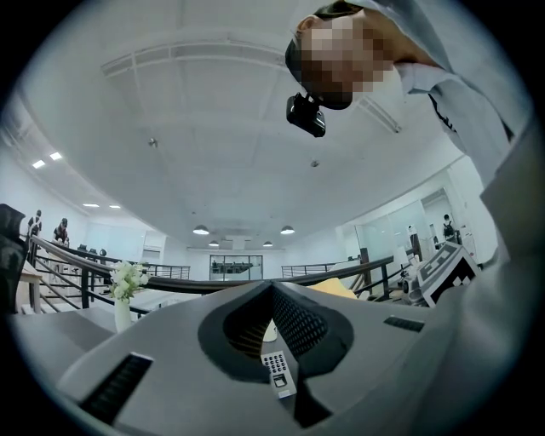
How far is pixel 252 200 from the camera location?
13.936 ft

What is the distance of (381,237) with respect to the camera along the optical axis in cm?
363.2

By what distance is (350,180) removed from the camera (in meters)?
2.957

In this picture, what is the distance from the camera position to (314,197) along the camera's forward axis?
4.265 metres

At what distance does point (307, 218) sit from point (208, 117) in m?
4.113

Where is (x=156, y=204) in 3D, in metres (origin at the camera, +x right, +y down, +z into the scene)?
(-3.158, -0.355, 2.759)

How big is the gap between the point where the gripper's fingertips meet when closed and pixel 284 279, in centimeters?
73.4

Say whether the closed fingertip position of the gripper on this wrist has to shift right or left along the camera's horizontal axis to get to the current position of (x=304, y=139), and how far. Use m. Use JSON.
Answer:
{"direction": "right", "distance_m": 0.618}

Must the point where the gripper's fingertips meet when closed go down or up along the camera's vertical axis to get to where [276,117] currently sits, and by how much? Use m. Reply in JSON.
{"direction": "up", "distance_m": 1.803}

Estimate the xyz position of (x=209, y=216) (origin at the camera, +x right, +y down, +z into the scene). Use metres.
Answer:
(-2.616, -0.049, 4.913)

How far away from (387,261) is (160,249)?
6377 mm

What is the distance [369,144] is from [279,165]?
2.186 m

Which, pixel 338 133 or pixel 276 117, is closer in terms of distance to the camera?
pixel 276 117

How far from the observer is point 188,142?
84.06 inches

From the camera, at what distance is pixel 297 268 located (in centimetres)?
548.2

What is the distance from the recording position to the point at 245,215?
16.937 ft

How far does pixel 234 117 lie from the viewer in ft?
6.024

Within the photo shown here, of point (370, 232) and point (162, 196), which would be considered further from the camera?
point (370, 232)

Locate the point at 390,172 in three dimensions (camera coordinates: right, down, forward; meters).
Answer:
(2.404, -0.938, 2.029)

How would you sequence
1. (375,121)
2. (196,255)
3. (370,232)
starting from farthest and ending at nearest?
(196,255)
(370,232)
(375,121)

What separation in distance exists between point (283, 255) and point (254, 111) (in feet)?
20.221

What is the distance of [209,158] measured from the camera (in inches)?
102.83

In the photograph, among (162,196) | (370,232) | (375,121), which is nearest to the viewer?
(375,121)

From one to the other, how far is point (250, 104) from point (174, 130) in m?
1.537

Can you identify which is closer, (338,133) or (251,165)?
(338,133)

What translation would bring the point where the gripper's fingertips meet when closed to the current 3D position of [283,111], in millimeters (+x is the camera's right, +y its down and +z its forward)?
(170, -1854, 1709)

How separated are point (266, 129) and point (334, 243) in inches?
150.19
